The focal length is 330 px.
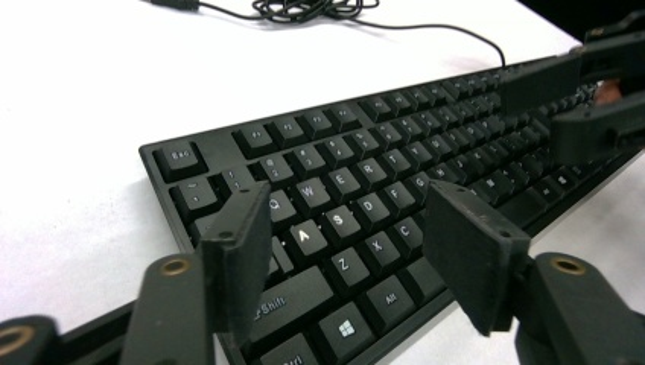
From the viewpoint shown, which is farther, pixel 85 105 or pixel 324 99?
pixel 324 99

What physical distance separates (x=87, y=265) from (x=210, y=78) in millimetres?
137

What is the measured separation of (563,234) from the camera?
21.8 cm

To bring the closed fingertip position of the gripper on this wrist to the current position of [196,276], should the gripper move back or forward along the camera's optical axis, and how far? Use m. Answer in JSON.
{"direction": "back", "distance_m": 0.048}

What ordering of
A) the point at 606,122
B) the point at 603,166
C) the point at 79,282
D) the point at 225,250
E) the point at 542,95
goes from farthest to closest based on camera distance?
the point at 603,166 > the point at 542,95 > the point at 606,122 > the point at 79,282 > the point at 225,250

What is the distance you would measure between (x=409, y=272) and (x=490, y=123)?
146 millimetres

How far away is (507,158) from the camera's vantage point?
220 millimetres

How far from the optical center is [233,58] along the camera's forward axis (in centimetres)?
23.8

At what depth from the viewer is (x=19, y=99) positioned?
16.9 centimetres

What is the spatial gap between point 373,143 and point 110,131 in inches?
5.54

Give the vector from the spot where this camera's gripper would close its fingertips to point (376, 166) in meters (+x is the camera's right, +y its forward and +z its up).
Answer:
(0.019, 0.064, 0.016)

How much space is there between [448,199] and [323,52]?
22.6 cm

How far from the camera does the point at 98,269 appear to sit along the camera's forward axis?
13.1 cm

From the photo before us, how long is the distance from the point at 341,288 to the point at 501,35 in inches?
16.53

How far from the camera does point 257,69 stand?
0.782 ft

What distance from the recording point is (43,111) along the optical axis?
0.168m

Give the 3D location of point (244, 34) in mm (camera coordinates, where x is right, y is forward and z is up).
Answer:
(-62, 261, 118)

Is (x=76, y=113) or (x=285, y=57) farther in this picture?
(x=285, y=57)

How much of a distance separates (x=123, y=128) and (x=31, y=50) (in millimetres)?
81

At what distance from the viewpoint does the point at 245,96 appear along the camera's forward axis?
0.217m

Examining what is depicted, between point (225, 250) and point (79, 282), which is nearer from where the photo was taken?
point (225, 250)

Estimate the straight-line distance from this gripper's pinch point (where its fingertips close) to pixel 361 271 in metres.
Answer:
0.040

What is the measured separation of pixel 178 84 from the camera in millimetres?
207

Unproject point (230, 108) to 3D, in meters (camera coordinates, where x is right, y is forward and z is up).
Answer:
(-0.058, 0.206, 0.046)

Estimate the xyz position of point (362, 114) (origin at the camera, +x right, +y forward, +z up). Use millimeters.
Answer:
(25, 205, 42)

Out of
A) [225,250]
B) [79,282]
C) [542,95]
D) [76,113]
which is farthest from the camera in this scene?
[542,95]

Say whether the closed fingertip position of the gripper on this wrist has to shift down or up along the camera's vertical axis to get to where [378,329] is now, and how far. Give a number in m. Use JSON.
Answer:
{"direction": "down", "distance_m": 0.051}
